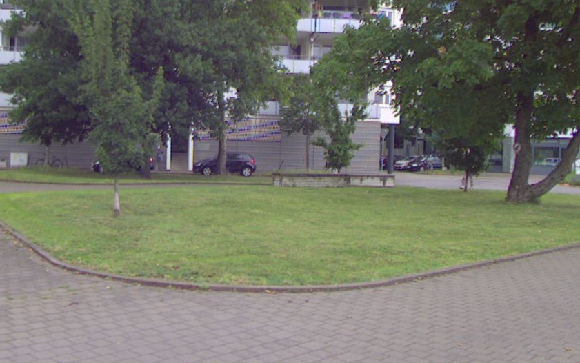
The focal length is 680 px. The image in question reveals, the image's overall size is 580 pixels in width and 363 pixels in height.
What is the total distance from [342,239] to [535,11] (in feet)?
40.3

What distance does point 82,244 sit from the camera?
872cm

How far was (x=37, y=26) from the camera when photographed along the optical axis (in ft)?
76.9

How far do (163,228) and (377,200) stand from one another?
9442 mm

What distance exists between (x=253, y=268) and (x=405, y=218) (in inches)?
315

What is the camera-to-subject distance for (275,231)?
445 inches

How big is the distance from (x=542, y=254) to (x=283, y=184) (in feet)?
40.2

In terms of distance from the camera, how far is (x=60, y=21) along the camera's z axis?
26657 millimetres

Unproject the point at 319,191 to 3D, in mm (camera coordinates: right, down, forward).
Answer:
(789, 267, 20317)

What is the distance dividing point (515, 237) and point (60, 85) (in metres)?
16.2

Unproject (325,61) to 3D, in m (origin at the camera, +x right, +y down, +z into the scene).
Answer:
(0.96, -3.25, 19.79)

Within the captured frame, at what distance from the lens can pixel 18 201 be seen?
1377cm

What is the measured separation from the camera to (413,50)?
20451mm

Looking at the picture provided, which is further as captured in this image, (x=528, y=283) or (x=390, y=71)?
(x=390, y=71)

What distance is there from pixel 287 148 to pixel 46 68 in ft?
82.3

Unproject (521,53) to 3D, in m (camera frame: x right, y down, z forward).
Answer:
(6.81, -3.73, 22.27)

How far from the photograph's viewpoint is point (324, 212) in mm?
15119

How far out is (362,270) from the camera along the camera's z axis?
823 centimetres

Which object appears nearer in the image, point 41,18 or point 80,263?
point 80,263

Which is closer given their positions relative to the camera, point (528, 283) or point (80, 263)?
point (80, 263)

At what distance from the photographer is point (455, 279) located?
27.4 ft

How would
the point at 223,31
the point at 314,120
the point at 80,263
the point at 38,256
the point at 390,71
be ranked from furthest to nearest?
the point at 314,120 → the point at 223,31 → the point at 390,71 → the point at 38,256 → the point at 80,263

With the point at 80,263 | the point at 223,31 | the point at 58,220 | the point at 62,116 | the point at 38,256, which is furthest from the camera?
the point at 223,31
